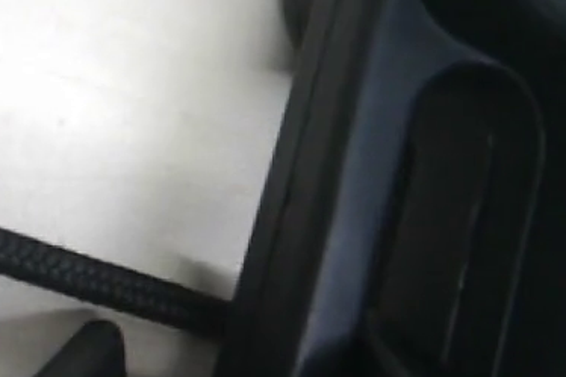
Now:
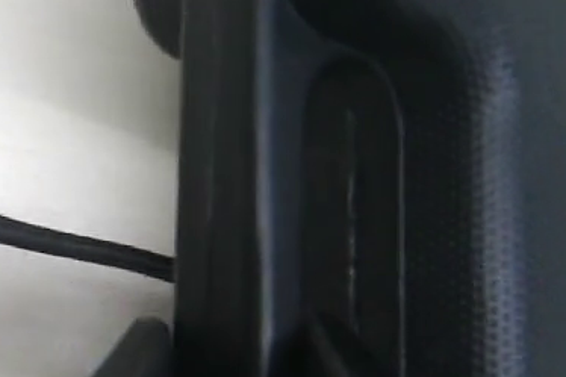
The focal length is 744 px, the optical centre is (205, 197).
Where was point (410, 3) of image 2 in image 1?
moved
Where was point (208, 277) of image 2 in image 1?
moved
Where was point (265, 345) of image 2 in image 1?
moved
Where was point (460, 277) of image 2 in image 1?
moved
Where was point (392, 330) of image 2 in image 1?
moved
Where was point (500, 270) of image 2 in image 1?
moved
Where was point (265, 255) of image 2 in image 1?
moved
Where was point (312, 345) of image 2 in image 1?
on the gripper
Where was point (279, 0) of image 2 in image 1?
moved
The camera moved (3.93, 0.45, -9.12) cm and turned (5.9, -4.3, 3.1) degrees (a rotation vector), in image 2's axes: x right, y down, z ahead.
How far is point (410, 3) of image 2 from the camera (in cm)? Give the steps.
In image 1: it moved, so can't triangulate
Depth by eye ~ 10.4 cm
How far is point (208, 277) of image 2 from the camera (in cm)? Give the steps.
In image 1: it moved, so can't triangulate
Depth by eye ~ 10.5 cm
